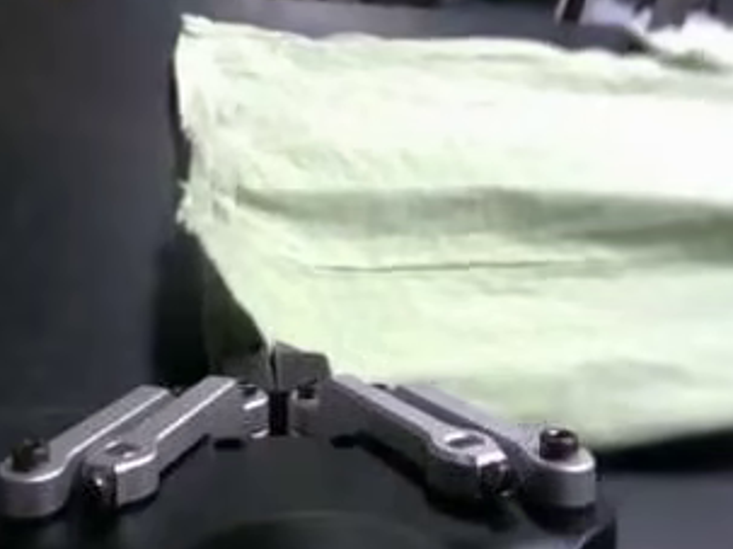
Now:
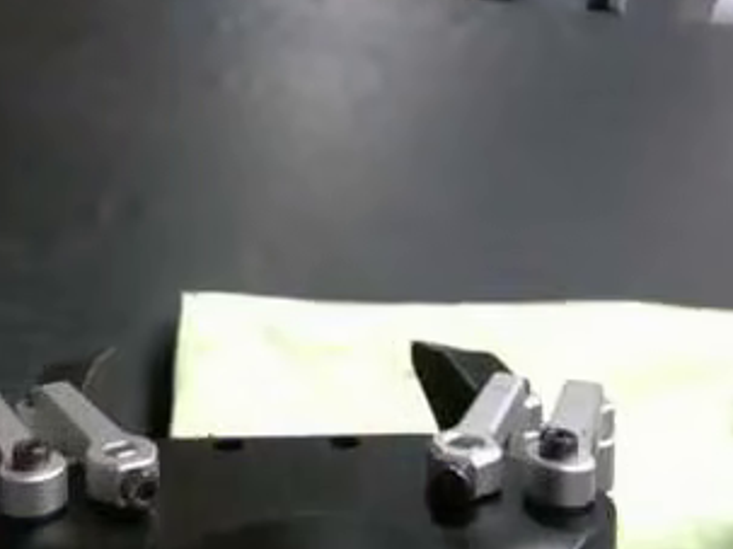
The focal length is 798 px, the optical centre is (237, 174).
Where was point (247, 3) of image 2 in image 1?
[197, 15]
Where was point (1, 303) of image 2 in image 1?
out of view
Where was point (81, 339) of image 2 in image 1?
out of view
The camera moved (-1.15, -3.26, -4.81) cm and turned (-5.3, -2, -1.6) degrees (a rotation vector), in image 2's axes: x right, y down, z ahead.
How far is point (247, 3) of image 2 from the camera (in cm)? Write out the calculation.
Same point in image 1: (197, 15)
Lens distortion: small
With the camera's turn undone = (197, 15) rotated by (5.3, 2, 1.6) degrees = (230, -64)
Shift in y = -64 - 3 = -67 px
Pixels from centre = -64 - 174 = -238 px
Depth = (focal length * move down - pixels from centre * move ahead) / shift = (798 * (-3.26) - (-238) * (-4.81)) / (-67) = (-2601.48 - 1144.78) / (-67) = -3746.26 / (-67) = 55.9 cm
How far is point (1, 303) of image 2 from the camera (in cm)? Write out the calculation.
Same point in image 1: out of view, so can't triangulate
Depth by eye ≈ 29.9 cm
